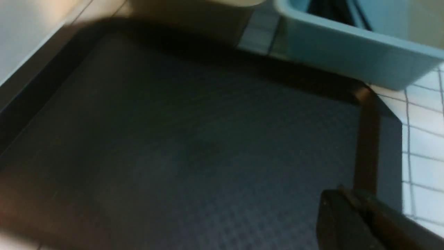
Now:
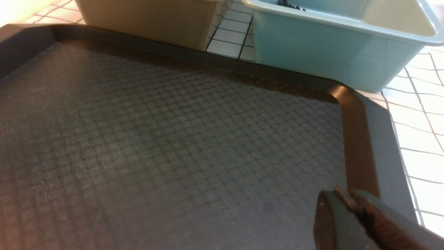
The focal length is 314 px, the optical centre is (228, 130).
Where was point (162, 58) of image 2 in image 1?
[197, 53]
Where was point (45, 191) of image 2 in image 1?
[110, 190]
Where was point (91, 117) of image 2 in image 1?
[139, 121]
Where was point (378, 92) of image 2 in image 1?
[402, 91]
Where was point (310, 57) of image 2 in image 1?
[336, 60]
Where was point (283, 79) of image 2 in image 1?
[309, 77]
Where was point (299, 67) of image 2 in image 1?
[325, 66]
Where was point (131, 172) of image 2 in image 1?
[174, 175]
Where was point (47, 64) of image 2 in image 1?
[98, 63]
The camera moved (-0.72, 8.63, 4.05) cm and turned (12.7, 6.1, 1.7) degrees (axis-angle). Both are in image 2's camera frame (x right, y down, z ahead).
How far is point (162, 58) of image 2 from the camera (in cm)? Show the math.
Same point in image 1: (197, 53)
Lens distortion: small
With the camera's turn undone = (197, 53) rotated by (-12.7, -6.1, -1.7) degrees = (163, 125)
Shift in y = 125 - 58 = 67 px
Pixels from centre = 125 - 130 = -5 px
Depth = (focal length * move down - pixels from centre * move ahead) / shift = (314 * 8.63 - (-5) * 4.05) / 67 = (2709.82 - (-20.25)) / 67 = 2730.07 / 67 = 40.7 cm
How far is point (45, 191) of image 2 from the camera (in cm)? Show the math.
Same point in image 1: (110, 190)
Lens distortion: small
With the camera's turn undone = (110, 190) rotated by (-12.7, -6.1, -1.7) degrees = (62, 276)
Shift in y = 276 - 191 = 85 px
Pixels from centre = 276 - 130 = 146 px
Depth = (focal length * move down - pixels from centre * move ahead) / shift = (314 * 8.63 - 146 * 4.05) / 85 = (2709.82 - 591.3) / 85 = 2118.52 / 85 = 24.9 cm
